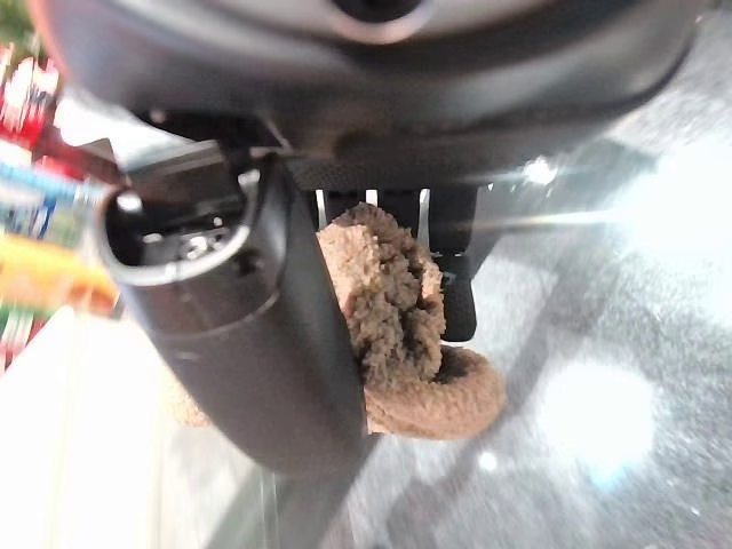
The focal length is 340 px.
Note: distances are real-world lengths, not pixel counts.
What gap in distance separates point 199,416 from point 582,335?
0.446 ft

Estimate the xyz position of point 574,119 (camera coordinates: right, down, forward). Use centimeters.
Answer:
(3.1, -2.5, 5.1)

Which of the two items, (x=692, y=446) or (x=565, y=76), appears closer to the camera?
(x=565, y=76)

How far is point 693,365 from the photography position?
0.349 ft

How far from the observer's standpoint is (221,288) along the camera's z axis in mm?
47

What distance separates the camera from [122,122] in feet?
0.162

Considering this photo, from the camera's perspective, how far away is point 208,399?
61 millimetres

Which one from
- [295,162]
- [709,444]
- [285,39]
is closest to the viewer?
[285,39]

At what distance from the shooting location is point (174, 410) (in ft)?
0.370

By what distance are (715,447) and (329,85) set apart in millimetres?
142

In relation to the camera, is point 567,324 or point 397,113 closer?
point 397,113

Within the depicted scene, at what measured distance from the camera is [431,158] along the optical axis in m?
0.061

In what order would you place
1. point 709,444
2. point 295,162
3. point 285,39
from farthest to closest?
point 709,444, point 295,162, point 285,39

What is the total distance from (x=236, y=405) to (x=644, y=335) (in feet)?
0.426

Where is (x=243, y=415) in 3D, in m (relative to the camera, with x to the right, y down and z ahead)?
(-0.023, 0.024, 0.064)

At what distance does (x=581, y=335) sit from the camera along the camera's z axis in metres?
0.127

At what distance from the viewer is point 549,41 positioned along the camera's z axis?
0.042m

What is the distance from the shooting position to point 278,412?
0.211 ft

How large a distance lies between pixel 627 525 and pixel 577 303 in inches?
2.89

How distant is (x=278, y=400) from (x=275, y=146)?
4.4 centimetres

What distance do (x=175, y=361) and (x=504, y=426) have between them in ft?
0.417

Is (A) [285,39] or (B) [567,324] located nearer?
(A) [285,39]

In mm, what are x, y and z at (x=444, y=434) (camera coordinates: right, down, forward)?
(18, 34, 77)
